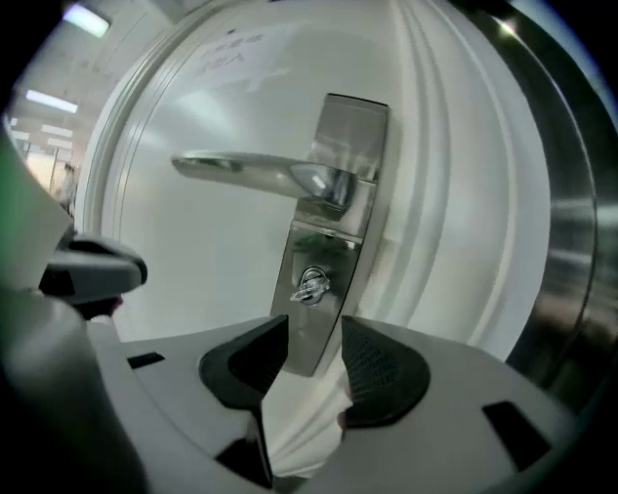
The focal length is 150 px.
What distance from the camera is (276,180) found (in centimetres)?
7.3

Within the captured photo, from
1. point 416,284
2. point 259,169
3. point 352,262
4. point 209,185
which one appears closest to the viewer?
point 259,169

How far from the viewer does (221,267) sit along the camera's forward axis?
0.16 meters

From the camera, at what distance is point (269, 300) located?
150 mm

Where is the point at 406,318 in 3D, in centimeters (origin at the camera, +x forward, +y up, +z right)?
(9.8, -5.7, 7.7)

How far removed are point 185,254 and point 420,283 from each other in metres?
0.26

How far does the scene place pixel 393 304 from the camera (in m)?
0.10

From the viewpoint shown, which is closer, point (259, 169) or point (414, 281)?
point (259, 169)

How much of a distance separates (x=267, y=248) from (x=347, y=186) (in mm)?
102

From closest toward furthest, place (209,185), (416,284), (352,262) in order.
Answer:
(416,284) < (352,262) < (209,185)

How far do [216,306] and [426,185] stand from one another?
0.25 meters

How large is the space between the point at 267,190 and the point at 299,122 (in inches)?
4.34

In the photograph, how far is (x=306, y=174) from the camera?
0.07 metres

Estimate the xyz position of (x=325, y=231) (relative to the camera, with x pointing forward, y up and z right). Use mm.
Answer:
(124, 13, 14)

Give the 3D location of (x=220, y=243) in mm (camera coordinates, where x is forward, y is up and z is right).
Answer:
(154, 4, -101)

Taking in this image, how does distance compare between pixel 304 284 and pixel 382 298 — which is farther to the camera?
pixel 304 284

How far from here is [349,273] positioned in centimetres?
12.5

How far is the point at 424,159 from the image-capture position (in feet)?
0.29

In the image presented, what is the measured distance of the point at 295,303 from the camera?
137 millimetres

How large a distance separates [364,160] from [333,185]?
3.02 inches

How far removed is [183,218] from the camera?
16.1 centimetres

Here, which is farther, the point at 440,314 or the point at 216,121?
the point at 216,121
